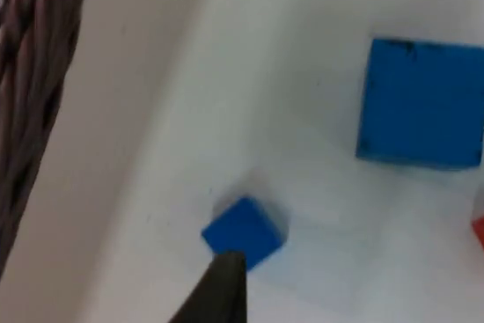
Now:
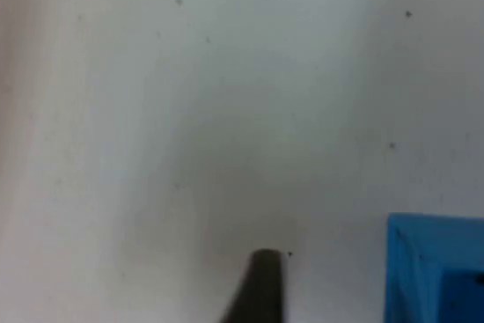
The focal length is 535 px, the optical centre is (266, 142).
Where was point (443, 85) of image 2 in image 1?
[398, 3]
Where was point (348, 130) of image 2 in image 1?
[353, 22]
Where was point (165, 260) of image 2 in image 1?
[261, 78]
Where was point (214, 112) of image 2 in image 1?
[290, 11]
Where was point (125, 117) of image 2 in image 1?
[249, 11]
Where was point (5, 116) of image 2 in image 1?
[194, 8]
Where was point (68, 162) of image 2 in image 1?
[221, 30]
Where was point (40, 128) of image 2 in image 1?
[209, 14]
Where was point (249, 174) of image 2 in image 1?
[304, 40]
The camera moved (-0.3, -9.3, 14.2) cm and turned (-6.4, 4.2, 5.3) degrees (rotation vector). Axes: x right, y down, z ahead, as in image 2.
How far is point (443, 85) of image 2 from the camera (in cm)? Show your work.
Same point in image 1: (398, 3)
Lens distortion: small
Corrected for the turn = (398, 3) rotated by (6.4, -4.2, -5.3) degrees = (345, -71)
Parallax in y = -71 - 85 = -156 px
Pixels from centre = -71 - 142 = -213 px
Depth = (focal length * move down - pixels from centre * move ahead) / parallax = (535 * (-9.3) - (-213) * 14.2) / (-156) = (-4975.5 - (-3024.6)) / (-156) = -1950.9 / (-156) = 12.5 cm
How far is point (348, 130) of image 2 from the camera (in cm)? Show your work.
Same point in image 1: (353, 22)
Lens distortion: small
Corrected for the turn = (353, 22) rotated by (6.4, -4.2, -5.3) degrees = (301, -47)
Parallax in y = -47 - 130 = -177 px
Pixels from centre = -47 - 142 = -189 px
Depth = (focal length * move down - pixels from centre * move ahead) / parallax = (535 * (-9.3) - (-189) * 14.2) / (-177) = (-4975.5 - (-2683.8)) / (-177) = -2291.7 / (-177) = 12.9 cm
